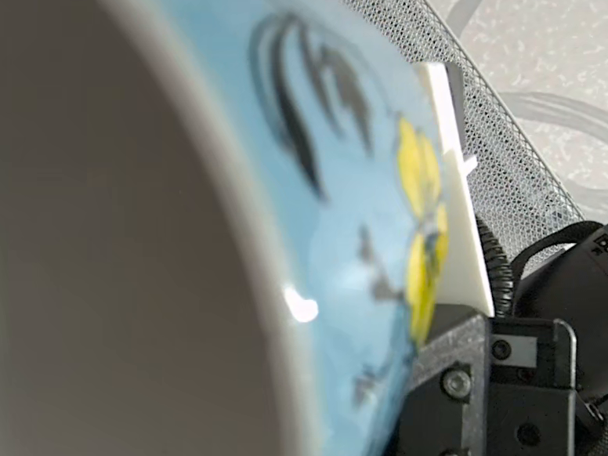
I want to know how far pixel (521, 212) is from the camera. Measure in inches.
24.0
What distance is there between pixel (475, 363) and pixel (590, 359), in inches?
3.5
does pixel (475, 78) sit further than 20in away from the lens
Yes.
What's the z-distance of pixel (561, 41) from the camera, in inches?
24.6
